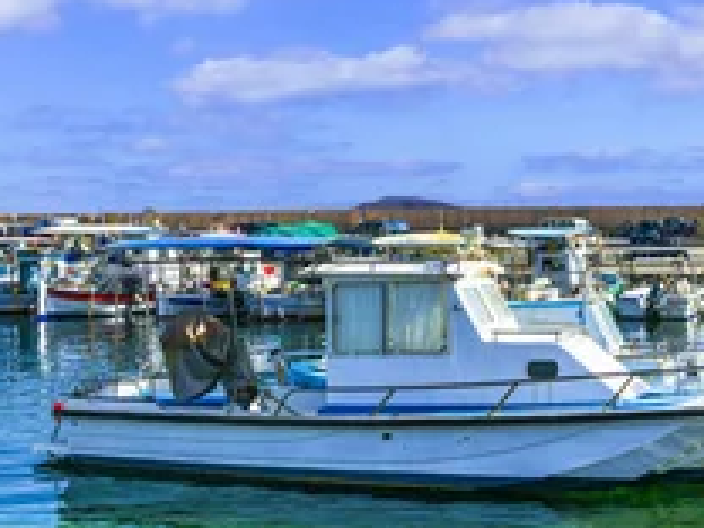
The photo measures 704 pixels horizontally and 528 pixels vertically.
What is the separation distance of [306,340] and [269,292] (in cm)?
690

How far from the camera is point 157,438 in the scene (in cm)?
1685

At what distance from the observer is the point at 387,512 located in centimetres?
1502

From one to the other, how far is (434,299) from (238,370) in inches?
87.7

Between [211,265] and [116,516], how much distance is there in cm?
2986

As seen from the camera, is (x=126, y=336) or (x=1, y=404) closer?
(x=1, y=404)

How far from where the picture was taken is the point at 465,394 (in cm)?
1573

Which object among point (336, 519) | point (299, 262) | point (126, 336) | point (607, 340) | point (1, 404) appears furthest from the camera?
point (299, 262)

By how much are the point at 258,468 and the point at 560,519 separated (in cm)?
333

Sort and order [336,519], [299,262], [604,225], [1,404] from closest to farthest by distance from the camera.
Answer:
1. [336,519]
2. [1,404]
3. [299,262]
4. [604,225]

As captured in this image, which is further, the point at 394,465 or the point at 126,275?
the point at 126,275

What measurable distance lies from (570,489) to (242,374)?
3664mm

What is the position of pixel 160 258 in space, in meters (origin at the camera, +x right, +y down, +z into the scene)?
(-5.21, -0.16, 45.81)

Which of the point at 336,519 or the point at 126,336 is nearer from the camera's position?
the point at 336,519

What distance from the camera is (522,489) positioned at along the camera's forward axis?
50.1 ft

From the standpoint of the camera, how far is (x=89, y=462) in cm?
1743

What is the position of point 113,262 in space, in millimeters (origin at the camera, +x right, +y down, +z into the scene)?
(-6272, -65, 44286)

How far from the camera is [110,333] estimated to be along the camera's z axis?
37530mm

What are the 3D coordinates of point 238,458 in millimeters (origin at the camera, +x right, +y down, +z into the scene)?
(-1097, 1922, 16362)

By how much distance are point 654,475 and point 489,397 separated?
5.79 ft

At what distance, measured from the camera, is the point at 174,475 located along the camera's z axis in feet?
55.5

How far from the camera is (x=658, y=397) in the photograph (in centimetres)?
1559

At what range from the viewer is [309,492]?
16.0m
